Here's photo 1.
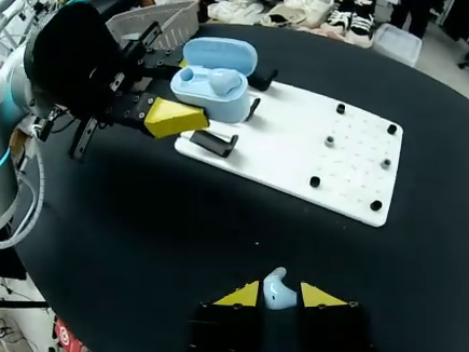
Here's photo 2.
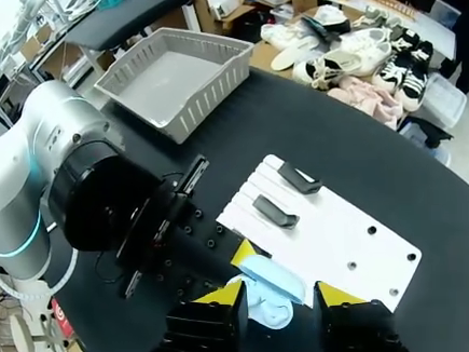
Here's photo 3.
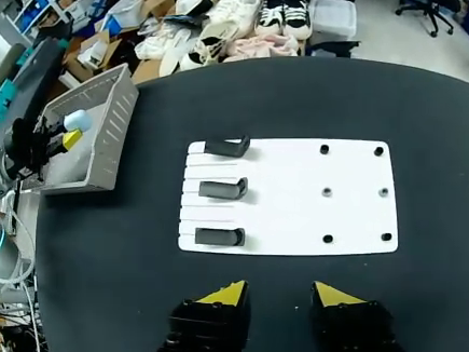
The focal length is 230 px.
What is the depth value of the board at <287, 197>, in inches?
11.3 inches
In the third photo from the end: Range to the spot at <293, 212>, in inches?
10.2 inches
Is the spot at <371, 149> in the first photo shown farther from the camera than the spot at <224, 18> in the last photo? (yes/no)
no
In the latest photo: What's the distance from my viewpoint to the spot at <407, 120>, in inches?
11.3 inches
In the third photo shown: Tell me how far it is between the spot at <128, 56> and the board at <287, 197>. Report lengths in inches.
65.2 inches
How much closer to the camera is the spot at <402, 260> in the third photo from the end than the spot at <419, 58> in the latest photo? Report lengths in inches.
37.1 inches
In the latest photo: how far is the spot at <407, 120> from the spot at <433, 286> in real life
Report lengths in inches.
10.6 inches
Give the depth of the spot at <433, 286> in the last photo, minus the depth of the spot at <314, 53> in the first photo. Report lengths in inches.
-6.3 inches
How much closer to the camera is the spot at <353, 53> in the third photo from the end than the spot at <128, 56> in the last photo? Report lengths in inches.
40.4 inches
